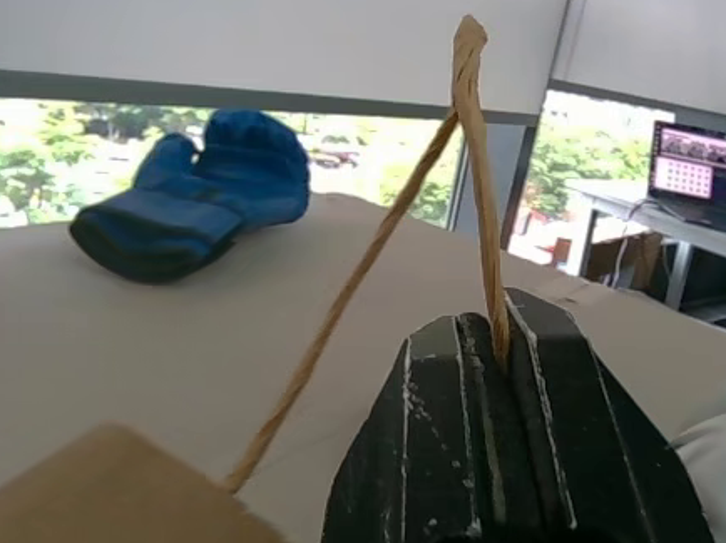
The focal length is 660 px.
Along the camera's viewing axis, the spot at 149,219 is 57.3 cm out.
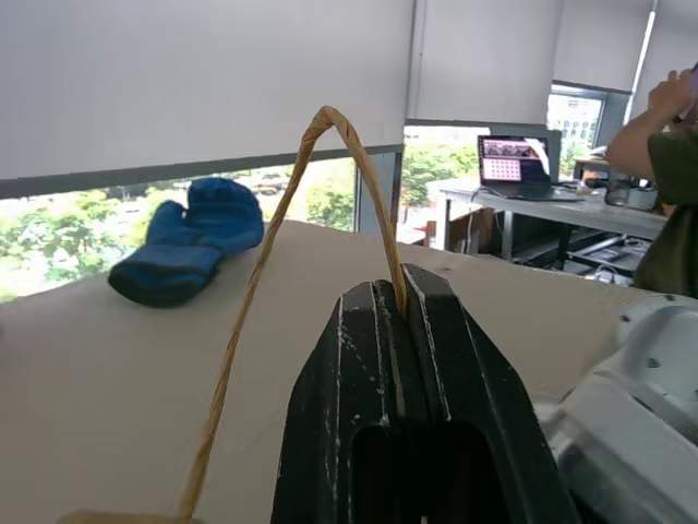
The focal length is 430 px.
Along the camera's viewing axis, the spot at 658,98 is 88.7 cm out.
